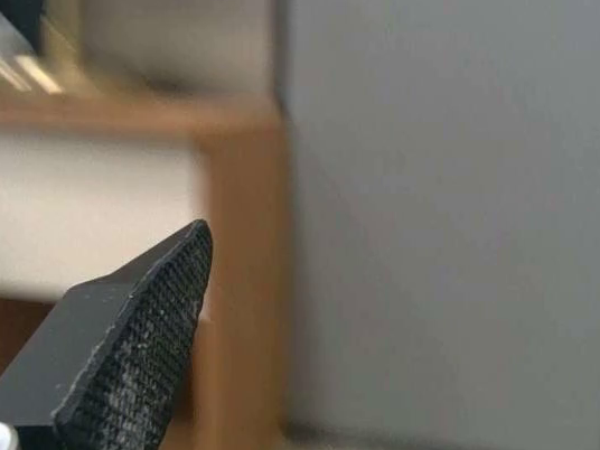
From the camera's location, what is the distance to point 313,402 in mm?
854

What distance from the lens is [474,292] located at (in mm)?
779

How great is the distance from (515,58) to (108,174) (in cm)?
53.0

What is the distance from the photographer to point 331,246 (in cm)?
83.1

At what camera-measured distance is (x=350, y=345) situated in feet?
2.765

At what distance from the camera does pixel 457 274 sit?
0.783 meters

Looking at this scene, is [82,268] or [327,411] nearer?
[82,268]

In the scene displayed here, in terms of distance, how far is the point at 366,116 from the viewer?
79.5 cm

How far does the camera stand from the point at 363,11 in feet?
2.559

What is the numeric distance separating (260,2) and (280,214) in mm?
239

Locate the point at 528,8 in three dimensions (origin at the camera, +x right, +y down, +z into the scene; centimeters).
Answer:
(31.6, -22.6, 71.2)

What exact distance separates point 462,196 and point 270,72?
0.318m

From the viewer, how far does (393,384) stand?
0.840 meters

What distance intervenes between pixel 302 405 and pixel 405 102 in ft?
1.253

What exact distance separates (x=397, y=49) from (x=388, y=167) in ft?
0.420

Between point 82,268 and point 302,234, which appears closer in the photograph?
point 82,268

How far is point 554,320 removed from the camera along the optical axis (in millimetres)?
756

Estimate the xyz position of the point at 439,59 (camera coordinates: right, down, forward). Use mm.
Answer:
(199, -177, 756)

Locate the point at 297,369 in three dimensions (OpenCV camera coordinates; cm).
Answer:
(-0.1, 16.8, 85.6)
